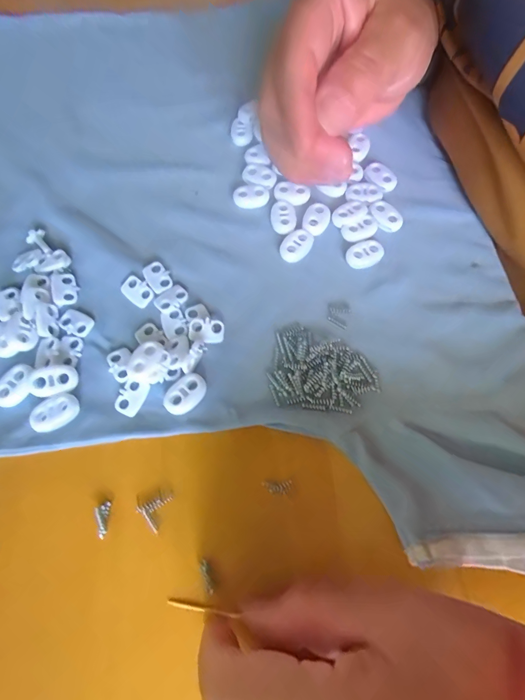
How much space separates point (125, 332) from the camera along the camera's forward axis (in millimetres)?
189

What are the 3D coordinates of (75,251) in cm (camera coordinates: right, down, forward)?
(-10.9, -5.8, 20.6)

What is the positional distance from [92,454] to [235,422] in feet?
0.23

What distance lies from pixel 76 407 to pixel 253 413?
3.39 inches

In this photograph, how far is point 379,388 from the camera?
0.18 metres

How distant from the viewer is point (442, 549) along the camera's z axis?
14.8 centimetres

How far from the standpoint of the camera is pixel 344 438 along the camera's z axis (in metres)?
0.17

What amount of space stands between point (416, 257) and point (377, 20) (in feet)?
0.36

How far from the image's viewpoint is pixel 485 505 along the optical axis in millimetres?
154

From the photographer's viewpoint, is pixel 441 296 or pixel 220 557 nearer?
pixel 220 557

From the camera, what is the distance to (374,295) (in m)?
0.20

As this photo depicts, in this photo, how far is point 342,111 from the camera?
0.15 metres

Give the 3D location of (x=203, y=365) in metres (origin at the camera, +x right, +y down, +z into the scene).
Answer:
(-0.030, 0.008, 0.180)

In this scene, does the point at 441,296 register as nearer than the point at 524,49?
No

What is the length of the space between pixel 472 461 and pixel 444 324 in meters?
0.07

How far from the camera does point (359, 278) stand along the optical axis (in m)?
0.20

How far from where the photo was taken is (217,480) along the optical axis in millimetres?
164

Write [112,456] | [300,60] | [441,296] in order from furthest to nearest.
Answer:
[441,296] > [112,456] > [300,60]

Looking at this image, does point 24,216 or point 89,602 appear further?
point 24,216

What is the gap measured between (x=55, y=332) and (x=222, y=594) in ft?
0.49

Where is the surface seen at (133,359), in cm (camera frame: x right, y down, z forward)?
(-6.3, 0.5, 17.4)

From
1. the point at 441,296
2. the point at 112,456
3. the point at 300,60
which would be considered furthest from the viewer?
the point at 441,296

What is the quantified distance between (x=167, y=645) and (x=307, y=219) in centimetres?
21.8
